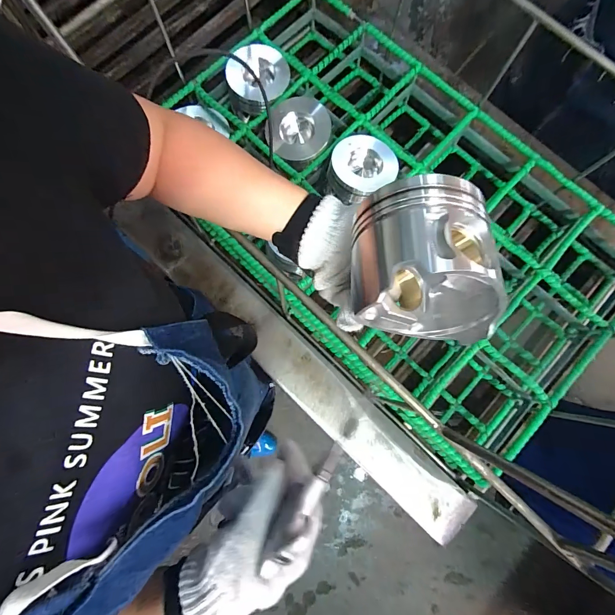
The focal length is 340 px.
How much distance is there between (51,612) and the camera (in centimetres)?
16.8

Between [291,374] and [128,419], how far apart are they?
0.375m

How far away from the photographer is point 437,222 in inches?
9.45

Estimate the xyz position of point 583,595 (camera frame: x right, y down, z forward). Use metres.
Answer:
(0.800, 0.834, 0.990)

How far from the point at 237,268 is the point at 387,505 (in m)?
1.052

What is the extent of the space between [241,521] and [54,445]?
0.154 m

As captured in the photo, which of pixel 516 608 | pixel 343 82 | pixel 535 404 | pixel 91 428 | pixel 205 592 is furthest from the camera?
pixel 516 608

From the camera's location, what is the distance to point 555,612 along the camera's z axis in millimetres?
1016

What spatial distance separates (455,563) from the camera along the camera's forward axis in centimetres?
116.7

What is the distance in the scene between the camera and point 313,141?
610mm

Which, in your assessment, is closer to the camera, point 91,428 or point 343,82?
point 91,428

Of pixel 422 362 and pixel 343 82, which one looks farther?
pixel 343 82

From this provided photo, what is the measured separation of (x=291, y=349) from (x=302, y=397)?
0.082m

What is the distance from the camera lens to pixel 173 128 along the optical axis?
31.2 centimetres

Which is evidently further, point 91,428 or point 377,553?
point 377,553

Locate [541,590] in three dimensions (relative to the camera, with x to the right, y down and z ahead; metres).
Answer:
(0.721, 0.873, 1.051)

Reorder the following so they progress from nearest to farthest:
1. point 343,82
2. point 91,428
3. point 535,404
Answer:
1. point 91,428
2. point 535,404
3. point 343,82

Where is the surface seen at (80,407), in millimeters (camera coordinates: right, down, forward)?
(-123, 54, 184)

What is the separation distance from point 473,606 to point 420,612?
0.573 ft

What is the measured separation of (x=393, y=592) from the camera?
3.768 ft

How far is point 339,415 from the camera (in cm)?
56.2

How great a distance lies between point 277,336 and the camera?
583 mm

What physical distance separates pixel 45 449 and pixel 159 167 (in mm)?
247
